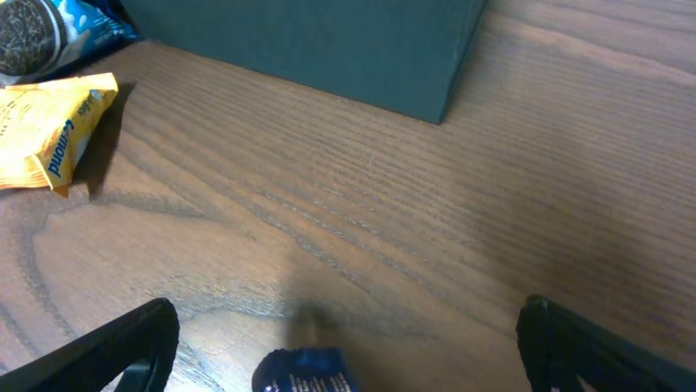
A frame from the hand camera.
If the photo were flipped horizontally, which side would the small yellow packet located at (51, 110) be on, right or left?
right
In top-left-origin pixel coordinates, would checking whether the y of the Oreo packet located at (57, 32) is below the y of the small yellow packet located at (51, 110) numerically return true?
yes
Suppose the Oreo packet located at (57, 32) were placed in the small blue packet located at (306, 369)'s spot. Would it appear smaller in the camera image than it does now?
no
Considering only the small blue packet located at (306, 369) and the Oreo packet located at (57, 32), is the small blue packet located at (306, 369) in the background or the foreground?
the foreground
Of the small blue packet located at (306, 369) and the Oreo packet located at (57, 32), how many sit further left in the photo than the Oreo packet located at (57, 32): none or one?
none
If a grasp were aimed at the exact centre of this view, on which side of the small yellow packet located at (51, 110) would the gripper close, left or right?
right
